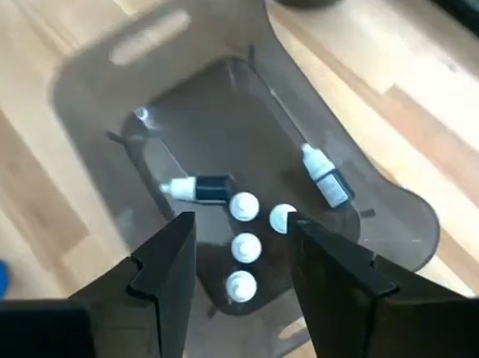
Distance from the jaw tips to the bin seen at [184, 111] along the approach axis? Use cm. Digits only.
17.6

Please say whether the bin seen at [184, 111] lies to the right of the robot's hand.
No.

